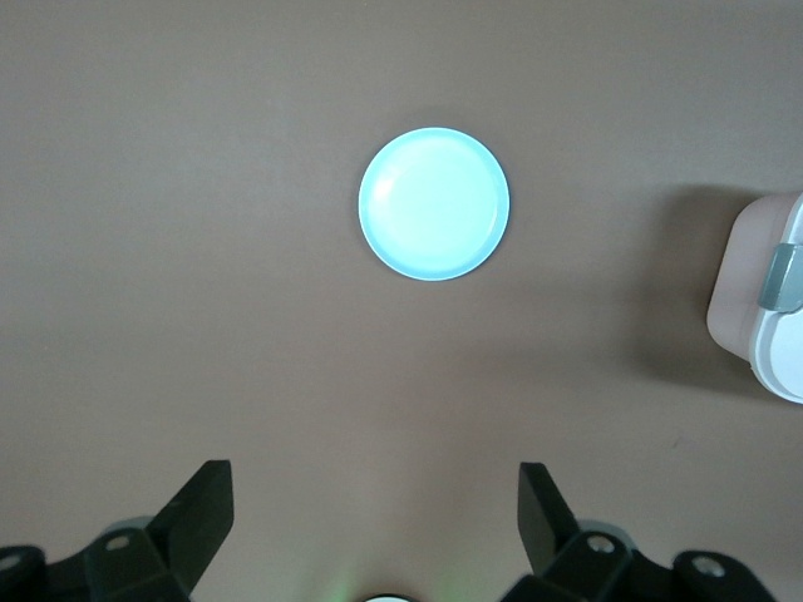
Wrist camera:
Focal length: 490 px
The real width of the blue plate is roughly 0.19 m.
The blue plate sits 0.61 m from the camera.
